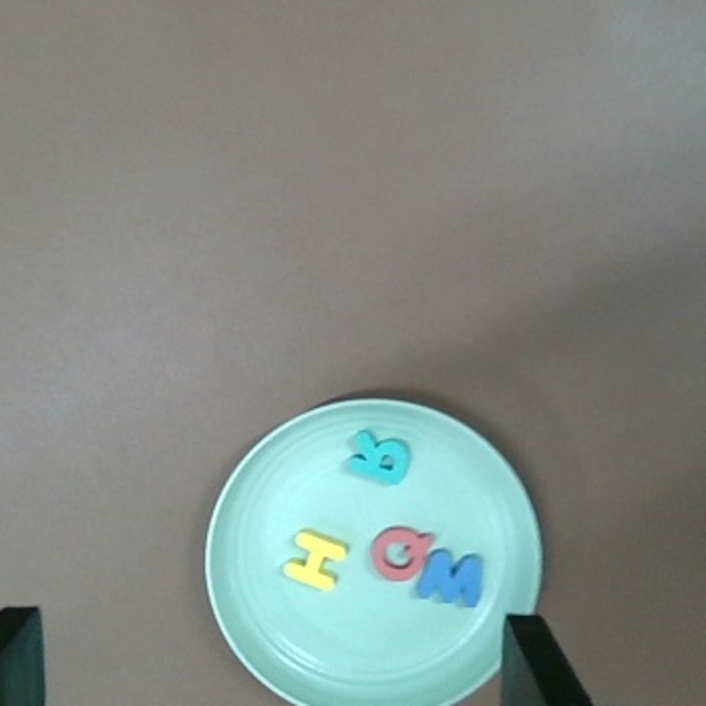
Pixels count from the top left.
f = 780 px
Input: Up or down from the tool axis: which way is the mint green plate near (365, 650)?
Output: Move down.
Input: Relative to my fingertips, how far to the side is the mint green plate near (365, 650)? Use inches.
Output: Approximately 1.4 inches right.
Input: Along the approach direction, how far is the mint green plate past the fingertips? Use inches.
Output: 12.4 inches.
